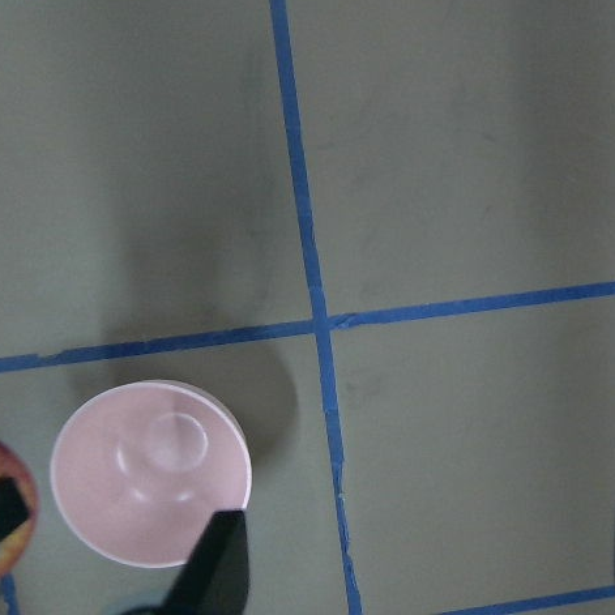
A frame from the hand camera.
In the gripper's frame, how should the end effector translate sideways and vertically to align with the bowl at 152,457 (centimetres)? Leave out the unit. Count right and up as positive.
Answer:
[-18, -8]
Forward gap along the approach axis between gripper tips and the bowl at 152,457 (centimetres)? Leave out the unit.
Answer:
25
